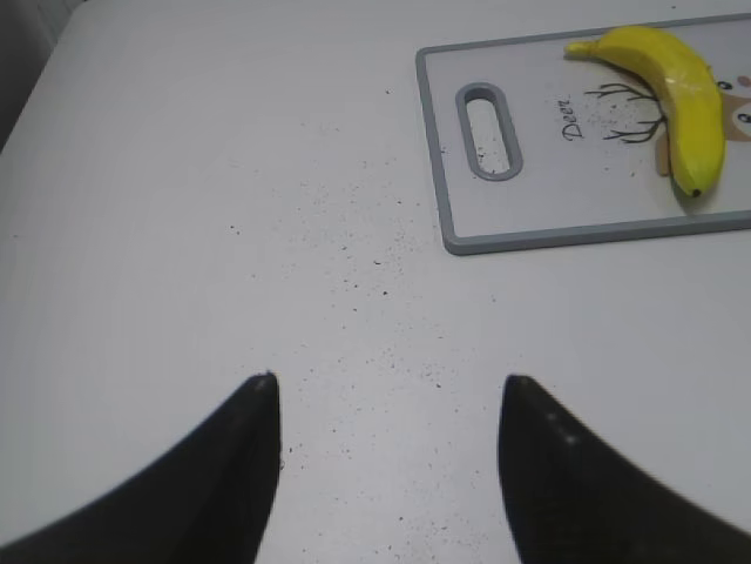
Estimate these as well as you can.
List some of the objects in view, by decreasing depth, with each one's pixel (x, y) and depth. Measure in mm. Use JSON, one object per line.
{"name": "gray cutting board", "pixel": [575, 168], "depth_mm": 428}
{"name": "yellow banana", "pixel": [687, 91], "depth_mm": 420}

